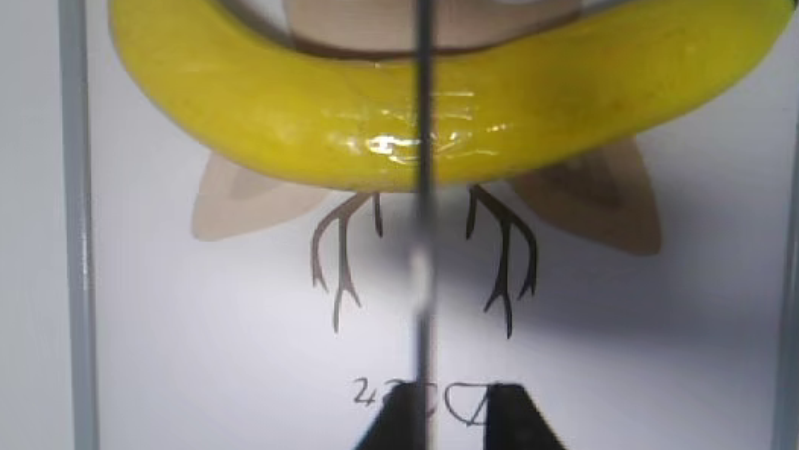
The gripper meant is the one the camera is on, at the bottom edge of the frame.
Input: to get to the blade seen at column 424, row 207, which way does the gripper go and how far on each axis
Output: 9 millimeters left, 4 millimeters up, 113 millimeters forward
